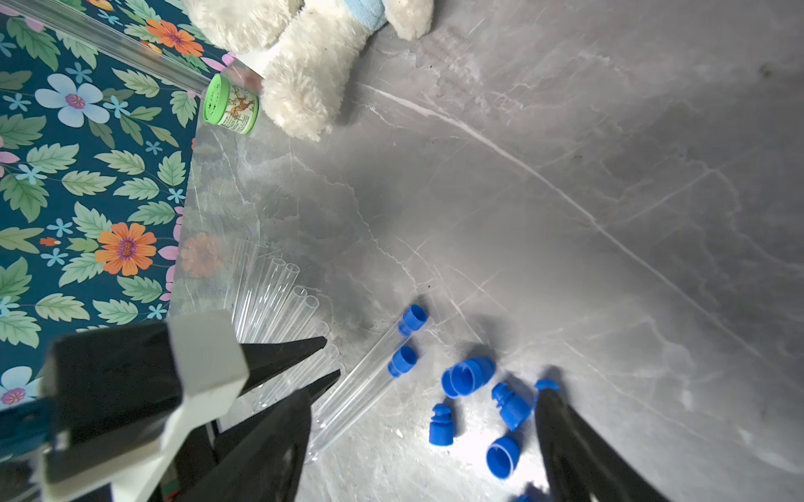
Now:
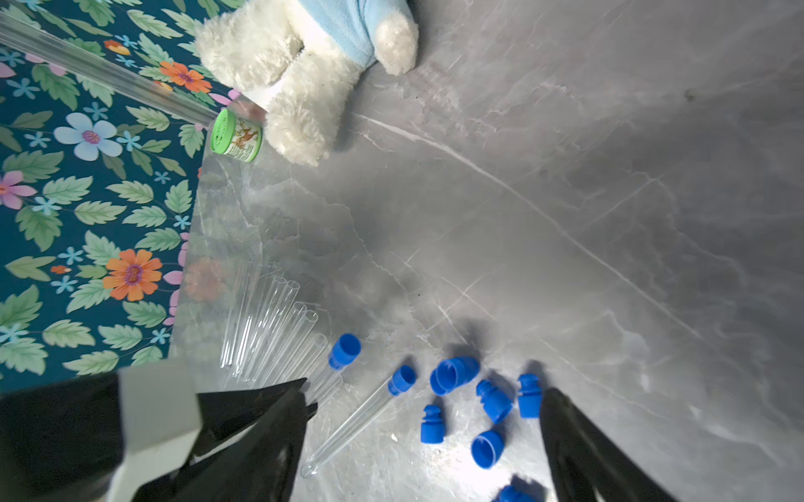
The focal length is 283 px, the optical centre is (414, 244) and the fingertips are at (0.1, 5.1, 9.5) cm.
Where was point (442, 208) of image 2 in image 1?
[457, 193]
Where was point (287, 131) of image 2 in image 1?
[285, 101]
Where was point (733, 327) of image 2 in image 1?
[799, 346]
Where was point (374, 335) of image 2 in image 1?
[379, 326]
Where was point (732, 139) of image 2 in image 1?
out of view
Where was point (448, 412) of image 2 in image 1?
[458, 412]
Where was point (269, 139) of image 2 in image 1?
[266, 109]
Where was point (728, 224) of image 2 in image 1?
[800, 227]
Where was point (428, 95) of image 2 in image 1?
[444, 64]
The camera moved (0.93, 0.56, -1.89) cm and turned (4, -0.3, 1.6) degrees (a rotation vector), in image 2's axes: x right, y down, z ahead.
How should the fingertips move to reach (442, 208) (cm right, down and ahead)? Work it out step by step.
Match in image 1: (457, 193)
Lens distortion: small
With the camera's turn undone = (457, 193) rotated by (-4, 0.3, -1.6) degrees = (457, 212)
Parallax in x = 457 - 442 = 15 px
Pixels from centre = 457 - 414 = 43 px
Depth = (focal length * move right - pixels from centre * move ahead) / parallax = (283 * 0.93 - 43 * (-1.89)) / 15 = (263.19 - (-81.27)) / 15 = 344.46 / 15 = 23.0 cm
Right of the camera: about 2.3 cm
Down from the camera: about -2.7 cm
Offset = (right, down, depth) - fingertips = (2.3, -2.7, 23.0) - (0.1, 5.1, 9.5) = (2.2, -7.8, 13.5) cm
If I closed now, would that point be between the fingertips? no
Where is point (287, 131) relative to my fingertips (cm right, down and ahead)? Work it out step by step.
Match in image 1: (285, 101)
Lens distortion: small
With the camera's turn undone = (285, 101) rotated by (-4, 0.3, -1.6) degrees = (287, 129)
Parallax in y = 129 - 131 = -2 px, too small to triangulate
Estimated depth: about 26.3 cm
Right of the camera: about -12.0 cm
Down from the camera: about -9.9 cm
Offset = (right, down, depth) - fingertips = (-12.0, -9.9, 26.3) - (0.1, 5.1, 9.5) = (-12.1, -15.0, 16.8) cm
If I closed now, would that point be between the fingertips? no
